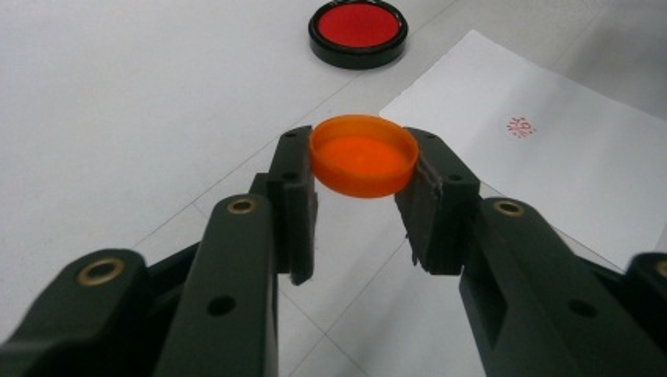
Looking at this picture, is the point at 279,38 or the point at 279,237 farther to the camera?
the point at 279,38

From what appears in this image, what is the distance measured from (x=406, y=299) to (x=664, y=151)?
170 millimetres

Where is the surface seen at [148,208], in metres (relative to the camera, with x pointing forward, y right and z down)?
(0.170, -0.092, 0.010)

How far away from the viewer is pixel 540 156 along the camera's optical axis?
0.19 meters

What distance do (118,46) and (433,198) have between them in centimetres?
26.5

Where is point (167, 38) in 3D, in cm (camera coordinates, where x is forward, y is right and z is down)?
(24.9, -12.2, -11.1)

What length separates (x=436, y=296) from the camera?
5.70 inches

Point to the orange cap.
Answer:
(364, 156)

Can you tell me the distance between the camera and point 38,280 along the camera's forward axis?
149 mm

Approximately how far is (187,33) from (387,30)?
147mm

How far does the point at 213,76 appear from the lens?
225 mm

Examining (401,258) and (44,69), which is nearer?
(401,258)

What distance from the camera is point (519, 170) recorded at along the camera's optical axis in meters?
0.18

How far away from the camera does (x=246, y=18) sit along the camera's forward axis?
0.26 m

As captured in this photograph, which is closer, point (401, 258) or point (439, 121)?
point (401, 258)

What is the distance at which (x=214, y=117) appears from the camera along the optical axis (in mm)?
205

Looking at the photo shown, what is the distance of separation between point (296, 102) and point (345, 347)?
0.465 feet

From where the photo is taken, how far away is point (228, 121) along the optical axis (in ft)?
0.67
